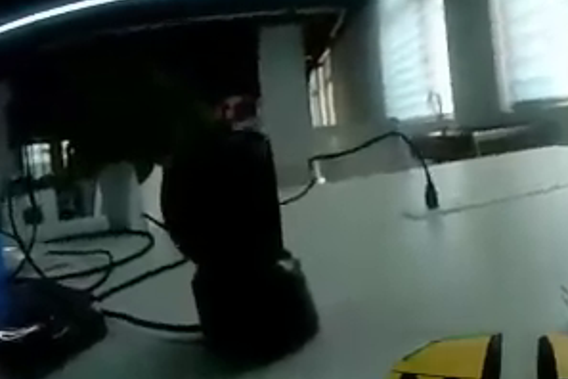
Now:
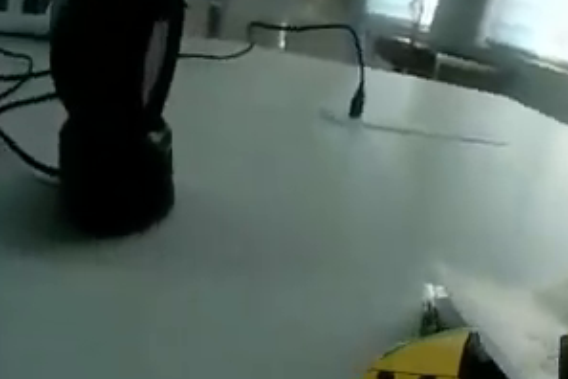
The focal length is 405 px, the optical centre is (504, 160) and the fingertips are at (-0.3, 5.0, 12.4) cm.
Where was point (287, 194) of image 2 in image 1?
[410, 282]
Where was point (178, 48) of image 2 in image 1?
[276, 185]
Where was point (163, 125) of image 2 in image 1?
[288, 254]
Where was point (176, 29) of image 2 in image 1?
[273, 168]
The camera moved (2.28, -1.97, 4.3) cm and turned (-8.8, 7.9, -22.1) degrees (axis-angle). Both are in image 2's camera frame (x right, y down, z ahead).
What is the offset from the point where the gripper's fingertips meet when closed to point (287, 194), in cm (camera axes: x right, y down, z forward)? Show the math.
Match in image 1: (410, 282)
Lens distortion: too large to triangulate
Depth by eye ≈ 29.3 cm
Right of the camera ≈ -17.5 cm
Down from the camera ≈ 2.7 cm
Offset = (right, down, depth) - fingertips = (-17.5, 2.7, 29.3) - (-0.3, 5.0, 12.4) = (-17.2, -2.3, 16.9) cm
Is that point where the fingertips would close? no
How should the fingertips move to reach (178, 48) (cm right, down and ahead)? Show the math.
Match in image 1: (276, 185)
Lens distortion: too large to triangulate
Depth by eye ≈ 18.1 cm
Right of the camera ≈ -20.0 cm
Down from the camera ≈ -6.9 cm
Offset = (right, down, depth) - fingertips = (-20.0, -6.9, 18.1) - (-0.3, 5.0, 12.4) = (-19.7, -11.9, 5.7) cm
Is that point where the fingertips would close? no
